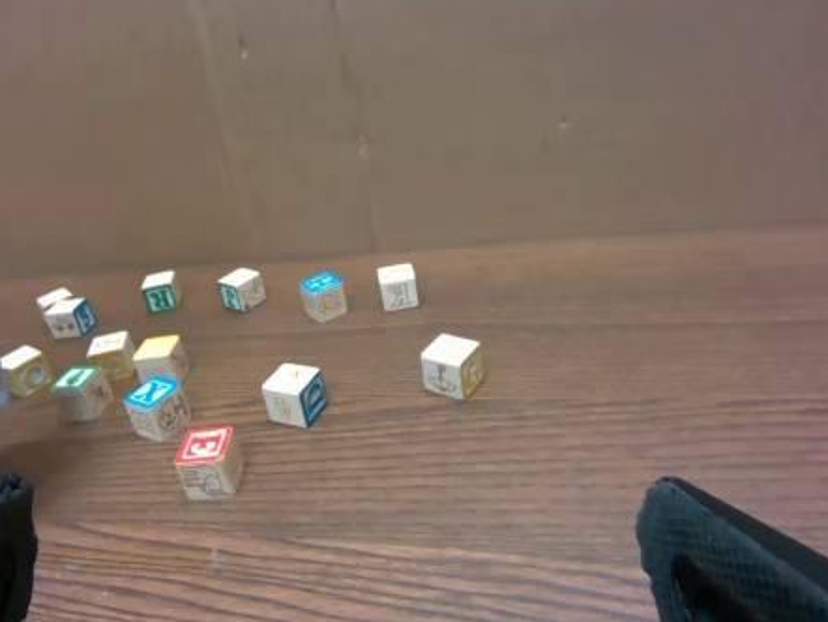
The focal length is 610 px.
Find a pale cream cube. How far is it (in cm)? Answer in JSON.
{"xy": [29, 370], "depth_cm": 50.8}
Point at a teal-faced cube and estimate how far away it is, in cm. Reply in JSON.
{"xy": [162, 289], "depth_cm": 59.9}
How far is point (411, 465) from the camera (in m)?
0.356
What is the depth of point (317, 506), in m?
0.341
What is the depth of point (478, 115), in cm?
56.5
